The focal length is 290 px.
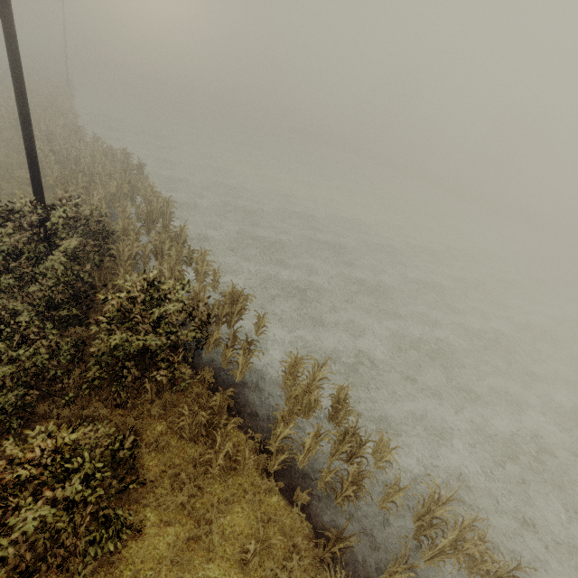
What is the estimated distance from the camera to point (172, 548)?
236 inches

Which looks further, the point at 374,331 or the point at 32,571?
the point at 374,331

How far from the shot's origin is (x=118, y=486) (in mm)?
5012

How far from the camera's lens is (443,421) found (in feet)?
35.2

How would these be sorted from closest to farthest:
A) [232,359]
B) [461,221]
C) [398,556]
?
[398,556] < [232,359] < [461,221]

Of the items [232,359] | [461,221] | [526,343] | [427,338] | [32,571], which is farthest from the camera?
[461,221]

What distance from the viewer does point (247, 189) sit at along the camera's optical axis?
87.7ft

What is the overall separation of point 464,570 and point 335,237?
1879cm

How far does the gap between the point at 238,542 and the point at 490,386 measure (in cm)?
1232

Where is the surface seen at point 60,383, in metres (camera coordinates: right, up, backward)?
(-6.02, -2.49, -7.62)

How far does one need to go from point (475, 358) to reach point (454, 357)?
4.20ft

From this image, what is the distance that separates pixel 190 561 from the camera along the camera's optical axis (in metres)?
5.61

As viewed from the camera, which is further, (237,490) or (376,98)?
(376,98)

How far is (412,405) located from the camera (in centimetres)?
1093

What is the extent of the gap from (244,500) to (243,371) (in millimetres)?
3496

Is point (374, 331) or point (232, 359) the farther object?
point (374, 331)

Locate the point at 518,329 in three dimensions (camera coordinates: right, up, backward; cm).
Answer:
(1449, -253, -1822)

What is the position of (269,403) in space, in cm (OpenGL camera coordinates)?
(-63, -371, -939)
